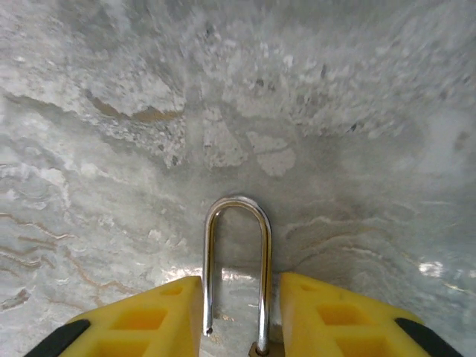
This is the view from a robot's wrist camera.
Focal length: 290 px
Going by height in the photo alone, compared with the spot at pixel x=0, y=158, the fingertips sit lower.
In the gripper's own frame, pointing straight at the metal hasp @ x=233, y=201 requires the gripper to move up.
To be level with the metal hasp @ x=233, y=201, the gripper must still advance 1.5 cm.
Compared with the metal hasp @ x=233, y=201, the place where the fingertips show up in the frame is lower.
